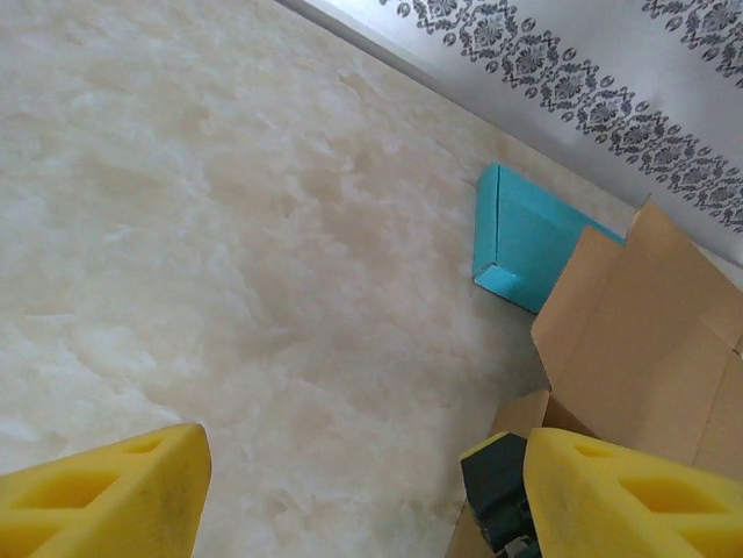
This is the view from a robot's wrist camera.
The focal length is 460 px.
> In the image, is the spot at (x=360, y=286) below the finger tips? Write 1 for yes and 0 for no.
0.
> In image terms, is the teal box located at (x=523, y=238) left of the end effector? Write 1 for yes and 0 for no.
0
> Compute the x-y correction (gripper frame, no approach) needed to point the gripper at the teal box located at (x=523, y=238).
Right: 14.7 centimetres, down: 8.0 centimetres.
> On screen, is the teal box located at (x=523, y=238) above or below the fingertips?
Above.
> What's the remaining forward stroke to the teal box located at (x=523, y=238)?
33.8 centimetres.
